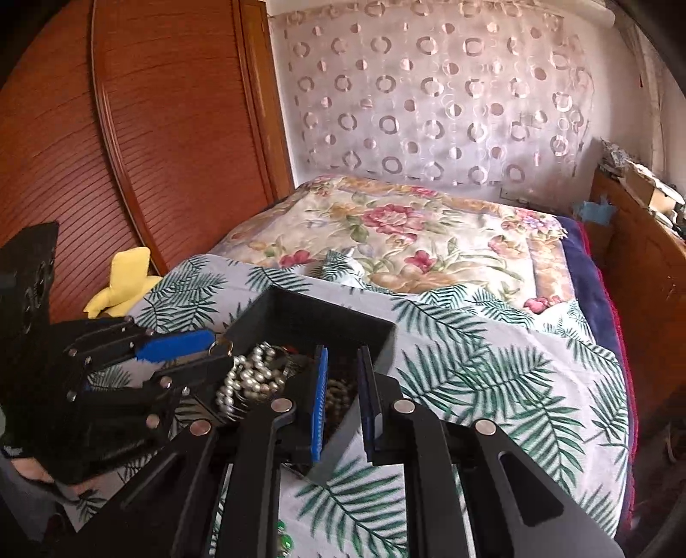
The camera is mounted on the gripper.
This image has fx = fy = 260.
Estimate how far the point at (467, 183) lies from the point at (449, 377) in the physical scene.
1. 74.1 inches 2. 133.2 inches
1
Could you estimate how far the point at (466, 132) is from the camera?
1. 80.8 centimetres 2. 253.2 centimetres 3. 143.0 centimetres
3
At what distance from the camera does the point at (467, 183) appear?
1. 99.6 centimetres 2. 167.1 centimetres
2
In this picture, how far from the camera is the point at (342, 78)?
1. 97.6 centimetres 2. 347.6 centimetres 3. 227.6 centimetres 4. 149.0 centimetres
4
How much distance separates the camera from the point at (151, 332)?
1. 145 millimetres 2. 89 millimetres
1
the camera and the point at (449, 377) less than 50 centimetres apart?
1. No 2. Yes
2
